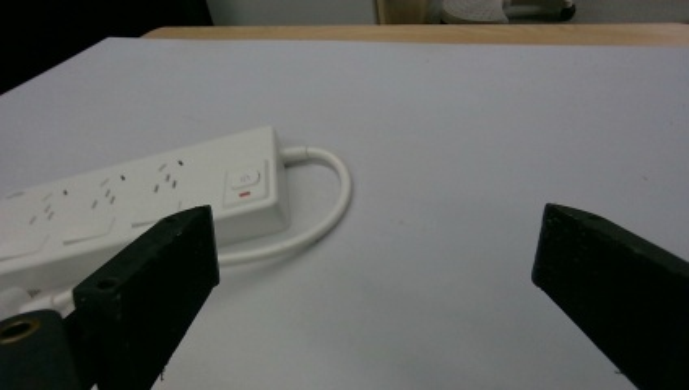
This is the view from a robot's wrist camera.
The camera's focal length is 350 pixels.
distance from camera to the spot at pixel (20, 216)?
a: 0.244 meters
b: 0.157 meters
Answer: a
Of the spot at pixel (270, 195) and the spot at pixel (550, 93), which has the smaller depth?
a: the spot at pixel (550, 93)
b: the spot at pixel (270, 195)
Answer: b
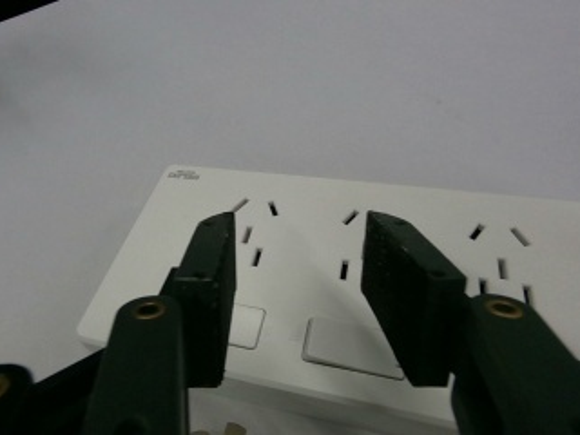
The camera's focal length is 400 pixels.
distance from camera to the spot at pixel (555, 307)?
a: 0.123 meters
b: 0.970 meters
c: 0.487 meters
d: 0.244 meters
Answer: a
Of the spot at pixel (60, 133) and the spot at pixel (423, 334), which has the smaller depth?
a: the spot at pixel (60, 133)
b: the spot at pixel (423, 334)
Answer: b
